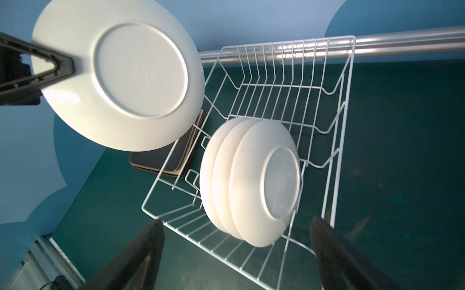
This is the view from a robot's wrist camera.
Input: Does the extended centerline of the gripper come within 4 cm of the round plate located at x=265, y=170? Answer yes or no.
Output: no
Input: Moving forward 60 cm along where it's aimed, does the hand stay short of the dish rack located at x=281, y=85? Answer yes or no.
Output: no
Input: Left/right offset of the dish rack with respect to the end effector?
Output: 13.7 cm right
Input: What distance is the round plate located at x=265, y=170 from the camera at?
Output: 24.6 cm
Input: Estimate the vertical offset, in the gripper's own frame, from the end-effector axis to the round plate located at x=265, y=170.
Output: 6.6 cm down
